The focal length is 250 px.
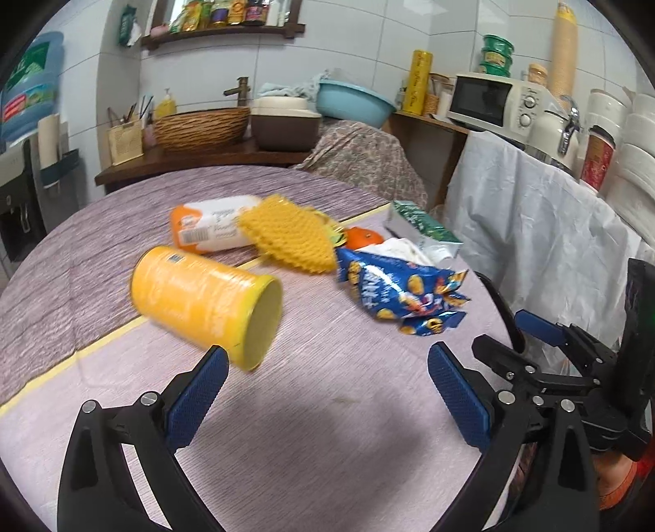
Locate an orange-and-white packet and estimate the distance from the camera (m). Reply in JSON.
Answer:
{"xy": [209, 227], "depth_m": 0.238}

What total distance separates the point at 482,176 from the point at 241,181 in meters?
0.664

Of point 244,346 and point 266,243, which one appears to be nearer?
point 244,346

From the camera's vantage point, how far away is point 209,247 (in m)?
0.251

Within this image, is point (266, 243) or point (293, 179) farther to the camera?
point (293, 179)

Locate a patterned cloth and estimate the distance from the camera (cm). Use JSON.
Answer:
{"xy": [364, 160], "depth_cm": 81.4}

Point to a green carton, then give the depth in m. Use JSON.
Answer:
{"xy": [422, 229], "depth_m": 0.306}

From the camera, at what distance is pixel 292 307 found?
23.2 centimetres

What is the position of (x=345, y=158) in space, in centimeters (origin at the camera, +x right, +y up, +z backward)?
(5.6, 39.1, -79.0)

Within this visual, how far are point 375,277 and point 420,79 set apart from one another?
1.171 meters

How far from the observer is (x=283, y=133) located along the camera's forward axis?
67.9cm

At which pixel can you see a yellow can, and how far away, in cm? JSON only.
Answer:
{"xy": [205, 305], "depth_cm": 14.1}

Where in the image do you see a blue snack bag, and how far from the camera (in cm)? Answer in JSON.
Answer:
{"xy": [401, 293], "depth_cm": 21.4}

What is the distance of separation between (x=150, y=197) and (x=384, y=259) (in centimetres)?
43.9

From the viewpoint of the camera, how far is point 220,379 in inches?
3.88

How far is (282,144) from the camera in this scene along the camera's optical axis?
0.714 metres

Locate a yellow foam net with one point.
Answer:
(293, 235)

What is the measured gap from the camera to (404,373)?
191 millimetres

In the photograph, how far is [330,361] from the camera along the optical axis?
0.629 ft

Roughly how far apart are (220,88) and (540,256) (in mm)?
1350

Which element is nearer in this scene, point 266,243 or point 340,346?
point 340,346

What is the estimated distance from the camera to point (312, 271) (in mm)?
271

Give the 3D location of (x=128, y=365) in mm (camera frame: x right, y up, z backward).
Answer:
(-165, -76, -147)
